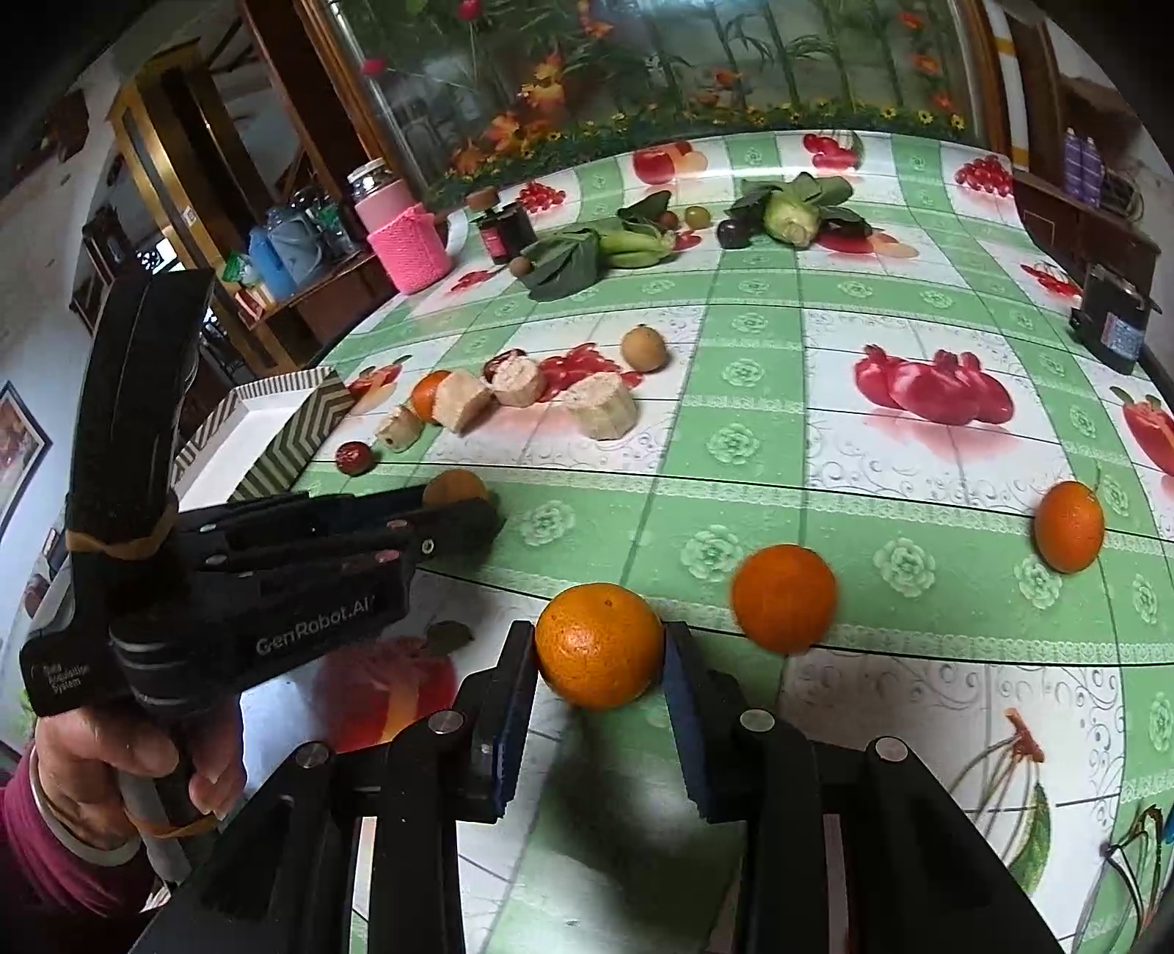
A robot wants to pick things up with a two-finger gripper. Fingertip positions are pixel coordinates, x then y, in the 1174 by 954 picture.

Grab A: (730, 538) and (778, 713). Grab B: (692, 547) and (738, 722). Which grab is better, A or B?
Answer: A

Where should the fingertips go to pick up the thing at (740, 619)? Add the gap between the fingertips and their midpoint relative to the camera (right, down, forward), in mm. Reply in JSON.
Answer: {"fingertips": [[696, 597], [865, 622]], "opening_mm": 54, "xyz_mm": [56, 26, 125]}

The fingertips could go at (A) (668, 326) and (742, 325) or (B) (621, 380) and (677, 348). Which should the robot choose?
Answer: B

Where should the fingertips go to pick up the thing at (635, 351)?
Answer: [[598, 380], [693, 346]]

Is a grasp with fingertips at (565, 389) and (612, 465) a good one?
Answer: Yes

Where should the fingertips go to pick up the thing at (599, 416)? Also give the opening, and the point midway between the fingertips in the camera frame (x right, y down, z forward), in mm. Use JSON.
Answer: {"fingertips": [[552, 433], [657, 396]], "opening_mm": 51, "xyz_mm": [6, -50, 206]}

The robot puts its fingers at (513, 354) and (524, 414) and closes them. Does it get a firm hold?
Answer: Yes

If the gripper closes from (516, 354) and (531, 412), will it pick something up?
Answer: Yes

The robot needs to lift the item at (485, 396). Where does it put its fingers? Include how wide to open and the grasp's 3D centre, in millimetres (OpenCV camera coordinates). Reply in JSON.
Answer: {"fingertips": [[428, 440], [534, 349]], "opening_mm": 87, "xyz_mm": [-63, -76, 250]}

